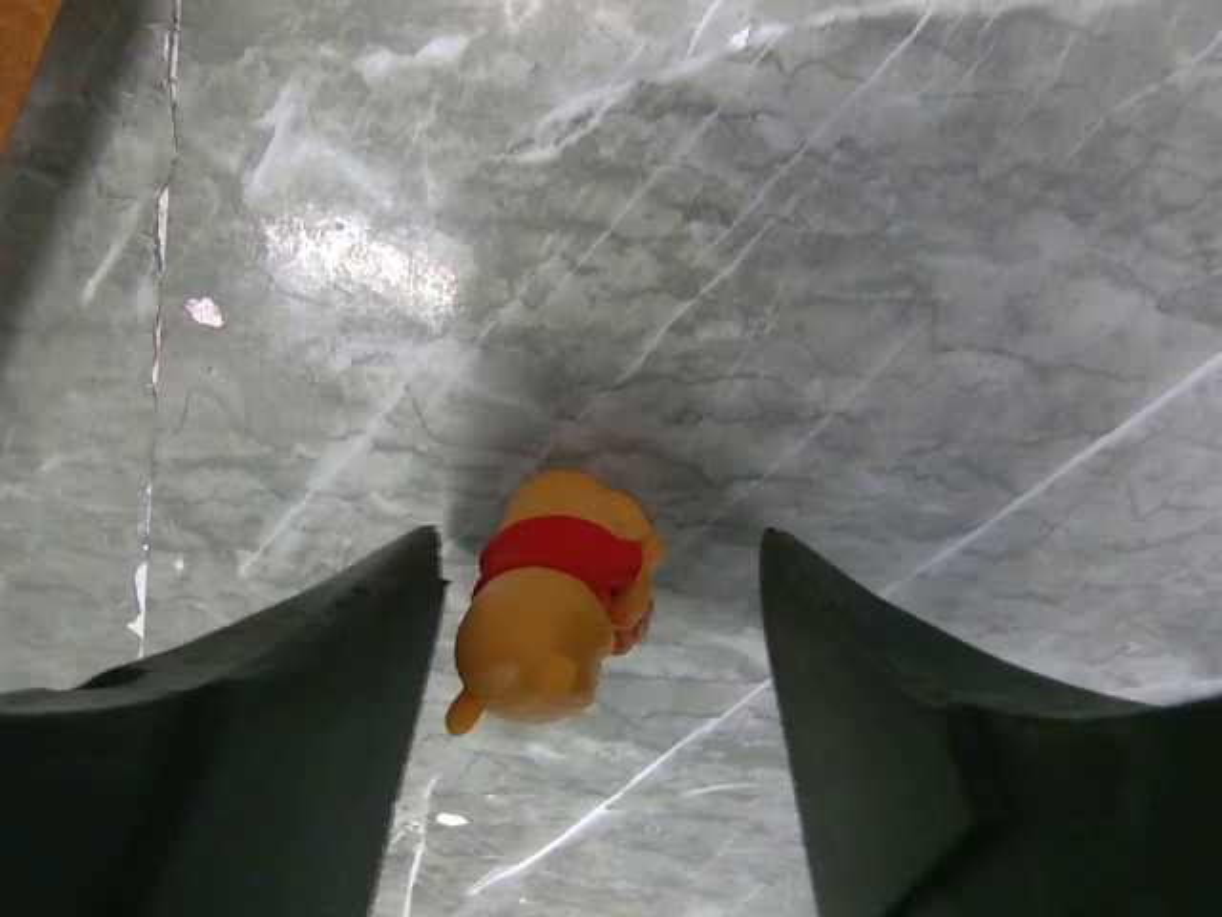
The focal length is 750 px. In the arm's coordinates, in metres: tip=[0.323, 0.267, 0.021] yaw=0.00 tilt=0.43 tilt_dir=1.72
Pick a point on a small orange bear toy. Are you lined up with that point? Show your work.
Small orange bear toy: at (562, 600)
Going straight down, the gripper lands at: (598, 547)
Gap right in the picture: about -0.002 m
Gap up in the picture: about 0.008 m, after correcting for the viewing angle (in raw pixels, the point is below the landing spot)
Picture right, in the arm's axes = (cos(yaw), sin(yaw)) = (cos(0.00), sin(0.00)) = (1.000, 0.000)
Picture up, in the arm's axes = (-sin(yaw), cos(yaw)) = (0.000, 1.000)
Move = gap right * picture right + gap up * picture up = -0.002 * (1.000, 0.000) + 0.008 * (0.000, 1.000) = (-0.002, 0.008) m
Goal = tip + move = (0.323, 0.267) + (-0.002, 0.008) = (0.321, 0.275) m
Length of the move = sqrt((-0.002)^2 + 0.008^2) = 0.008 m
Lined up (within 0.02 m)? 0.008 < 0.02, so yes
